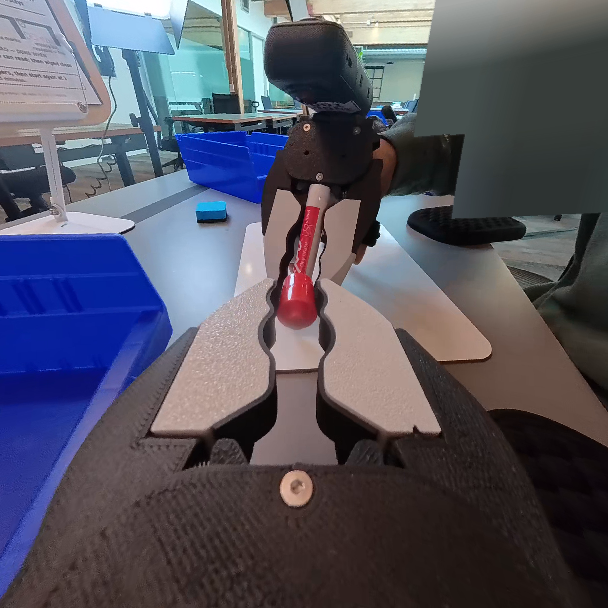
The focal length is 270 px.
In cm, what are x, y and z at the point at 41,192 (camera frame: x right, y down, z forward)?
(-188.6, -79.8, 191.5)

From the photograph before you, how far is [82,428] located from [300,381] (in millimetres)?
129

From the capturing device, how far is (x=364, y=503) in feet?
0.160

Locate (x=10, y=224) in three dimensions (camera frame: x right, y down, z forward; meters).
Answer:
(-0.470, -0.127, 0.426)

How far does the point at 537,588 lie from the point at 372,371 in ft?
0.152

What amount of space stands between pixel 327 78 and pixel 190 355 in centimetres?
15.3

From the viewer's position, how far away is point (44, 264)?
0.165 m

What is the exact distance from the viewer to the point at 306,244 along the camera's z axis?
0.222 m

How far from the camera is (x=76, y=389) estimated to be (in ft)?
0.629

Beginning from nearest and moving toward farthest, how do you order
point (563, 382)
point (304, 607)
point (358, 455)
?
point (304, 607) < point (358, 455) < point (563, 382)

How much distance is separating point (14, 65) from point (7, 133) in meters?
1.509

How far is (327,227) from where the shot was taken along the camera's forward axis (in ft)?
0.717

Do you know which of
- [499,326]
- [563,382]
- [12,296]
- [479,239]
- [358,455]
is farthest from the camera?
[479,239]

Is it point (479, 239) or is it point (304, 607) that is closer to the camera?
point (304, 607)

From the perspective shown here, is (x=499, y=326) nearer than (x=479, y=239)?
Yes

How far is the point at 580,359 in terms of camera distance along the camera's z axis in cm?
22.7

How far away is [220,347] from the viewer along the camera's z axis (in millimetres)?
86

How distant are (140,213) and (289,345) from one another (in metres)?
0.435

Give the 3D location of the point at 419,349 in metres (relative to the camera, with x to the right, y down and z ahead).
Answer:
(0.036, 0.014, 0.088)

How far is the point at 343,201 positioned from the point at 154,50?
79.5cm

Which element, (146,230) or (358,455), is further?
(146,230)

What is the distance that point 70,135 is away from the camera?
4.710 feet

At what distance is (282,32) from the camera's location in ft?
0.450
